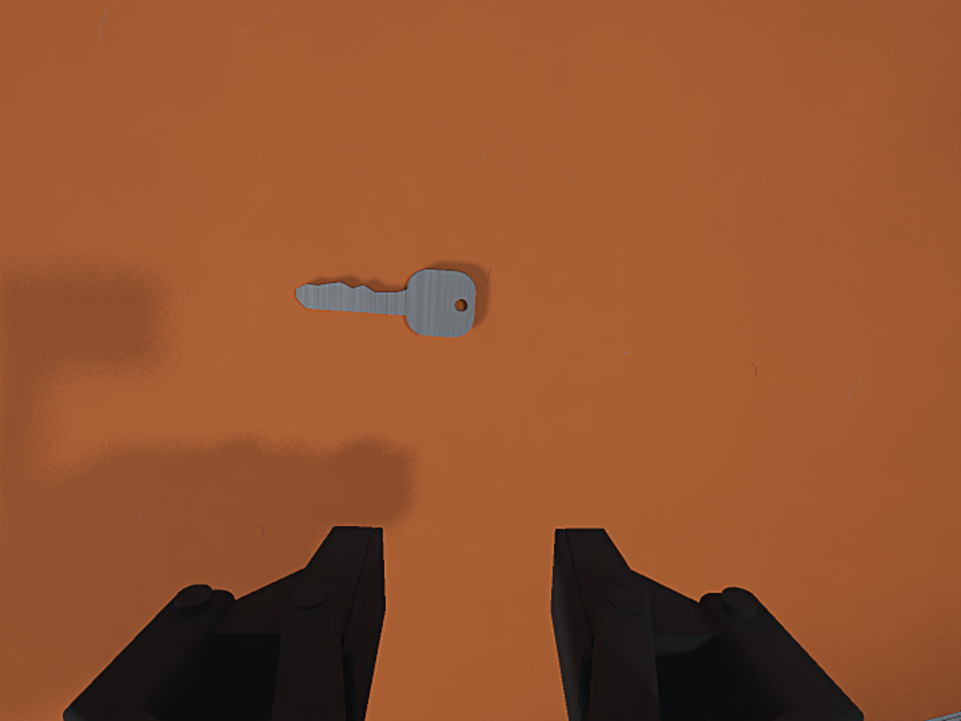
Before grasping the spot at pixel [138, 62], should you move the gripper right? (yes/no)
No.

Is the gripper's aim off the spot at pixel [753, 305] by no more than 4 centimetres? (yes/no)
No.

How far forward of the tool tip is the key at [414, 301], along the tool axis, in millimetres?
99 millimetres.

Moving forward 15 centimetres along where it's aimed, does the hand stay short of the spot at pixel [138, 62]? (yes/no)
No.

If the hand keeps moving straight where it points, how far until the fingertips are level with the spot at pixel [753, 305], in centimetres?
10.1 centimetres.

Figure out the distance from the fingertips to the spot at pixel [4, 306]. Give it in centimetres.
17.6 centimetres.

